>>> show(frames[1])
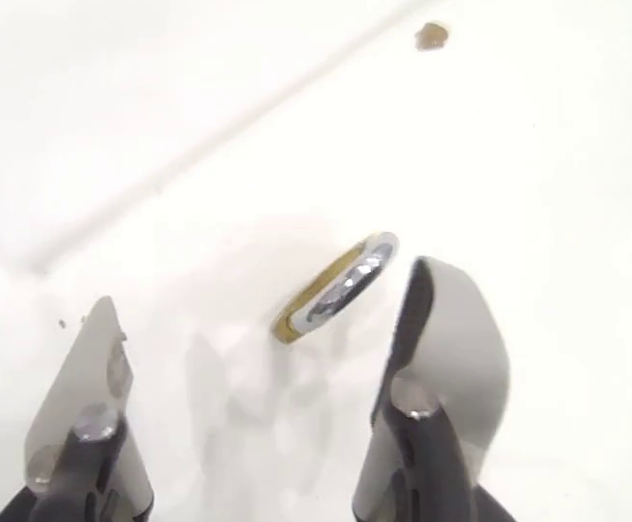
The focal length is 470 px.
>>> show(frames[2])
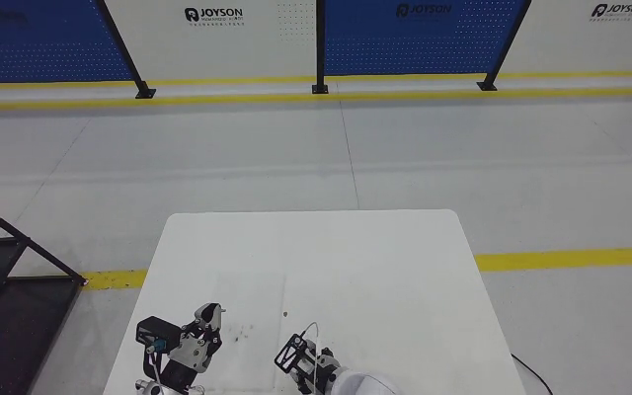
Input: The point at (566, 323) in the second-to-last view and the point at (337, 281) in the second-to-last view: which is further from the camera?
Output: the point at (566, 323) in the second-to-last view
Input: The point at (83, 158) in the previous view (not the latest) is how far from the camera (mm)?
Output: approx. 168mm
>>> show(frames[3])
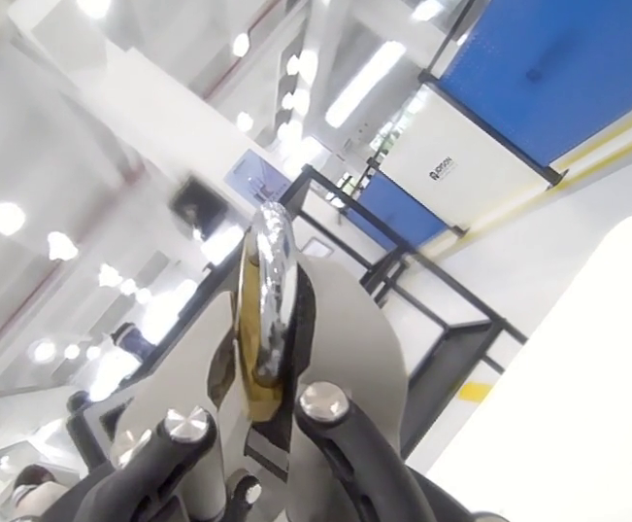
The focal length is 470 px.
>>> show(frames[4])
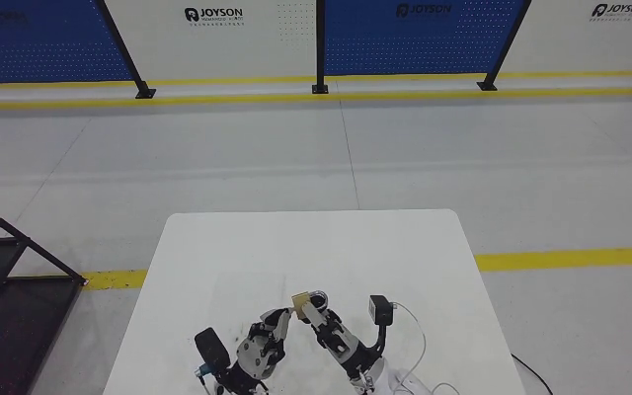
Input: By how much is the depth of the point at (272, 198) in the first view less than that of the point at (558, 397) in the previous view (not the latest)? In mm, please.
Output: 306mm
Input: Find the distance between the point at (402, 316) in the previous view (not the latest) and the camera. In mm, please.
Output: approx. 3822mm
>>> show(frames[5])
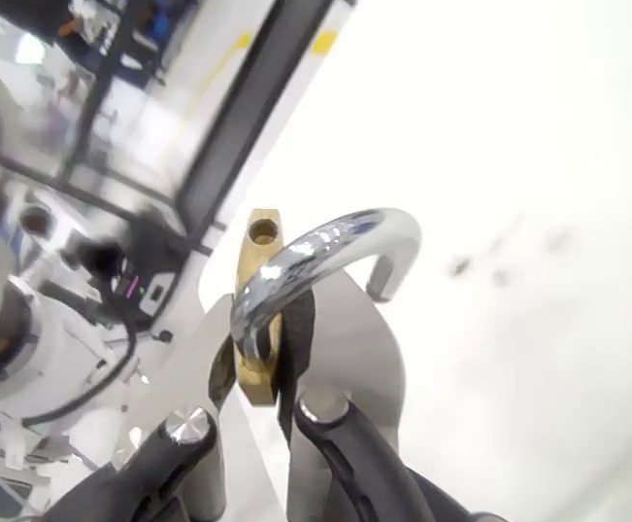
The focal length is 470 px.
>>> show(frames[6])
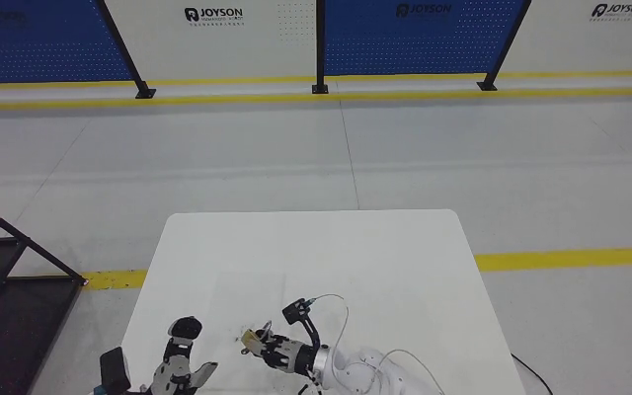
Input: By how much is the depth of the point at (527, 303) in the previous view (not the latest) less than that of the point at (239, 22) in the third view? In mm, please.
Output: 4762mm
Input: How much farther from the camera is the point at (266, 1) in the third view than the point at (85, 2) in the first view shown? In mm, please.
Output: 4883mm
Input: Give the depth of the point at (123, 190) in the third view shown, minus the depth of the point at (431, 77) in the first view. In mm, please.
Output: 5063mm
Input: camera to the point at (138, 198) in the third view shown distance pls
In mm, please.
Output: approx. 5532mm
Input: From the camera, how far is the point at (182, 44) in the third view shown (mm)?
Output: approx. 4478mm
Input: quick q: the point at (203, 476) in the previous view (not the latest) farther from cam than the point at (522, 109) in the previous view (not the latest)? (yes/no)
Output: no
